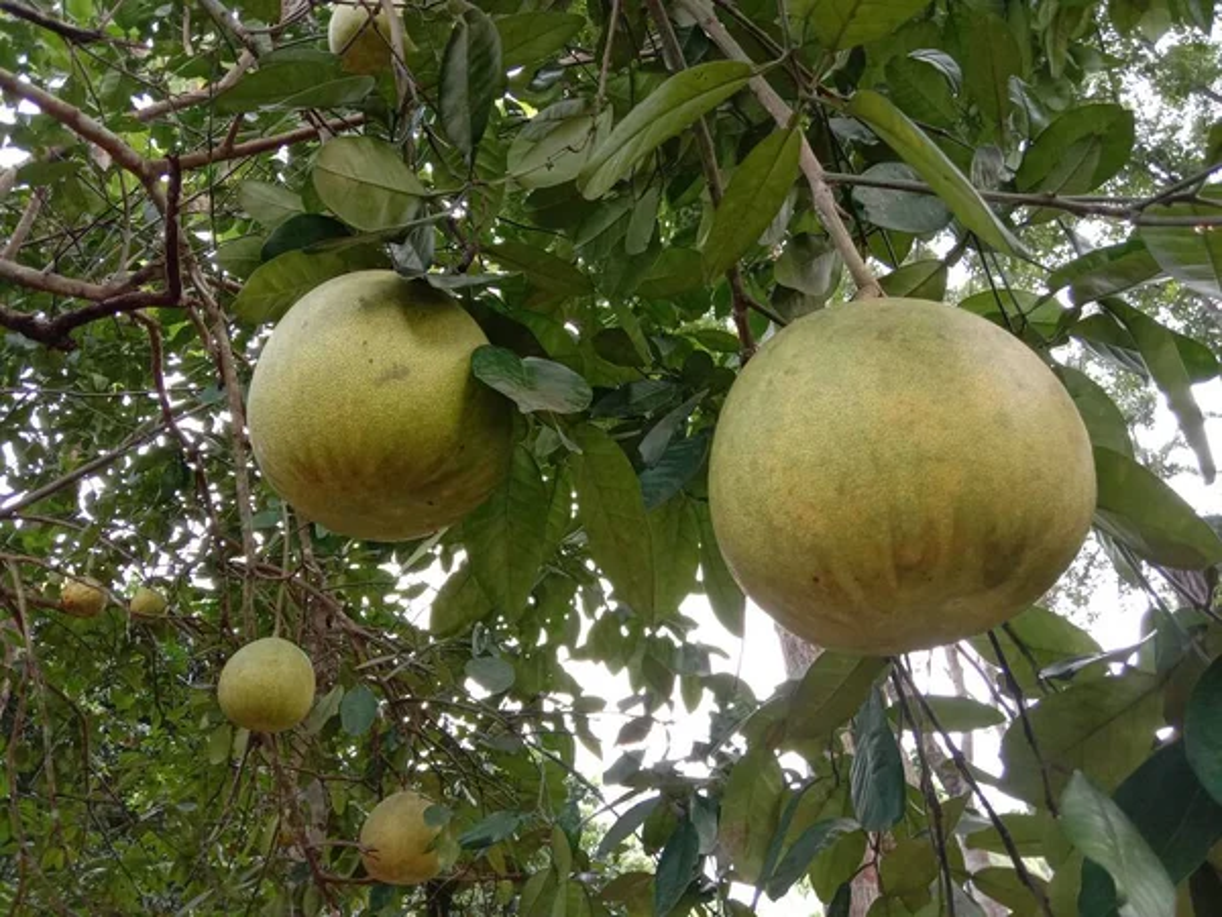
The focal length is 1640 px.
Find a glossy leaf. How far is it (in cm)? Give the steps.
Location: (614, 516)
Edge pixels: (587, 424), (646, 616)
Size in pixels = √((646 − 587)² + (616 − 424)²) = 201 px
Physical size ≈ 12.0 cm
Distance from the camera = focal length × physical size ÷ size in pixels = 1640 × 12.0 ÷ 201 = 97.9 cm
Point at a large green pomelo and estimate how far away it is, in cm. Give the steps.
Location: (897, 475)
Edge pixels: (709, 488), (1092, 467)
Size in pixels = √((1092 − 709)² + (488 − 467)²) = 384 px
Physical size ≈ 18.6 cm
Distance from the camera = focal length × physical size ÷ size in pixels = 1640 × 18.6 ÷ 384 = 79.4 cm
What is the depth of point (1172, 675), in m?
0.905
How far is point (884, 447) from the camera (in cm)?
78.3
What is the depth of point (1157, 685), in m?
0.916
